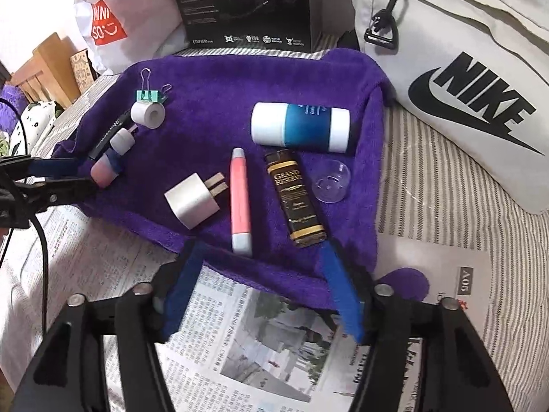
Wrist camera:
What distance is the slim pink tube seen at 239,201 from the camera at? roughly 16.2 centimeters
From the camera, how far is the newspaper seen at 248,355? roughly 12.2 centimeters
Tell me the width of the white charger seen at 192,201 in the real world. roughly 3.1 centimeters
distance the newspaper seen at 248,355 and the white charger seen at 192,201 roughly 10.8 centimeters
